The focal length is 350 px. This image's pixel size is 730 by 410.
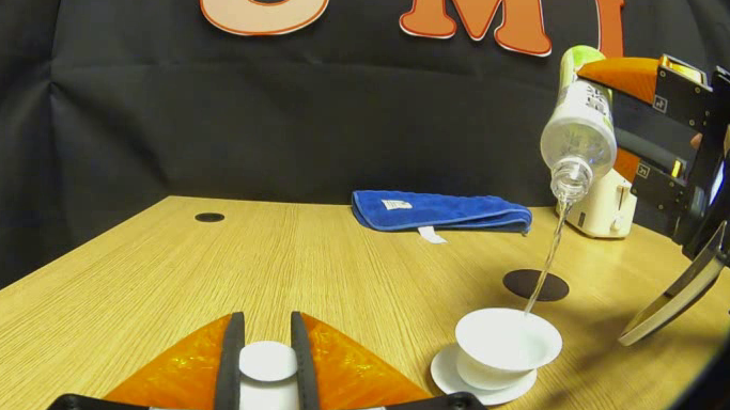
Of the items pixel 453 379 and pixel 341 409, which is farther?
pixel 453 379

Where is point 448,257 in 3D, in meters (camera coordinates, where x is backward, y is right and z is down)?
(-0.521, 0.134, 0.093)

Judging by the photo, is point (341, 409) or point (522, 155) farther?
point (522, 155)

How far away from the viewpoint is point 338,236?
22.81 inches

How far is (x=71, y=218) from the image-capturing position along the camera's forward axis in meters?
0.546

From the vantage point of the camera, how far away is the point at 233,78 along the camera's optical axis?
0.592 metres

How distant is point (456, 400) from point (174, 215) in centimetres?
61.7

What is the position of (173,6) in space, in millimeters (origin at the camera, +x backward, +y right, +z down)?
(-496, -355, -457)

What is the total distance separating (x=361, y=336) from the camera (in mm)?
307

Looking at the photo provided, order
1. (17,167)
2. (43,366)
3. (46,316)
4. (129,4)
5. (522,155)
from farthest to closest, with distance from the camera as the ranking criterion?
(522,155) → (129,4) → (17,167) → (46,316) → (43,366)

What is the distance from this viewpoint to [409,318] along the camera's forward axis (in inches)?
13.70

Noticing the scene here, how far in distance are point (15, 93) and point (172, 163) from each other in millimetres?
382

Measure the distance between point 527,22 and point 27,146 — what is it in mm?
1062

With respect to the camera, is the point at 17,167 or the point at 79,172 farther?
the point at 79,172

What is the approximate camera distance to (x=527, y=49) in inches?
24.34

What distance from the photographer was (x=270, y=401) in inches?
3.53

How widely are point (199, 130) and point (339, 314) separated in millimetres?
516

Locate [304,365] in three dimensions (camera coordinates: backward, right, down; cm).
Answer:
(-10.3, -1.6, 6.2)

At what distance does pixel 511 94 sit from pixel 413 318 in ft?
1.894

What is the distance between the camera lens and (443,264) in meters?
0.499

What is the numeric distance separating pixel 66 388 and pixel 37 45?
26.29 inches

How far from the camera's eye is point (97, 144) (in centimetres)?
52.9

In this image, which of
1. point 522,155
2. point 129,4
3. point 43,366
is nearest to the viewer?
point 43,366
